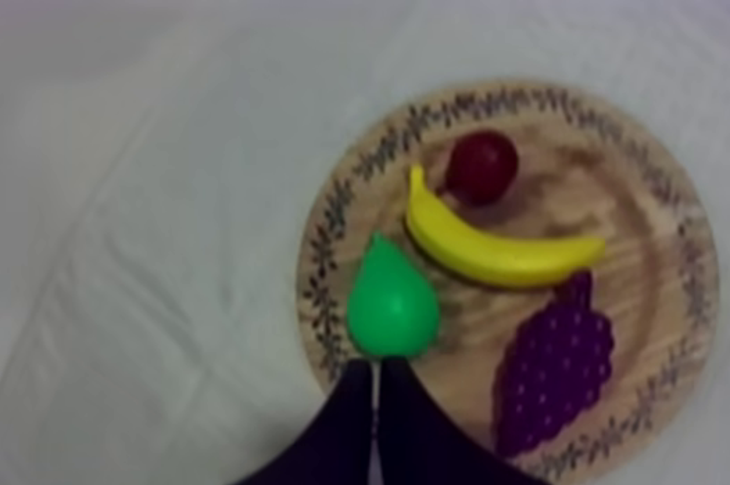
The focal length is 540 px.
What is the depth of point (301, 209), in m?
0.447
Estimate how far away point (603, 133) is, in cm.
38.5
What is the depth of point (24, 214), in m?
0.511
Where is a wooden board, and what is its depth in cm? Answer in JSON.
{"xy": [651, 173], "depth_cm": 36.9}
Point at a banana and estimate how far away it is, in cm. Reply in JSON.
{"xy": [497, 252], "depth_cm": 36.1}
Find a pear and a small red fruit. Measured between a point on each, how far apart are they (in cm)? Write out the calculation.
Pear: at (390, 309), depth ≈ 35.0 cm
Small red fruit: at (483, 165), depth ≈ 37.0 cm
Difference in the image plane ≈ 12.0 cm
Depth difference = 37.0 - 35.0 = 2.0 cm
Distance = √(difference in the image plane² + depth difference²) = √(12.0² + 2.0²) = 12.2 cm
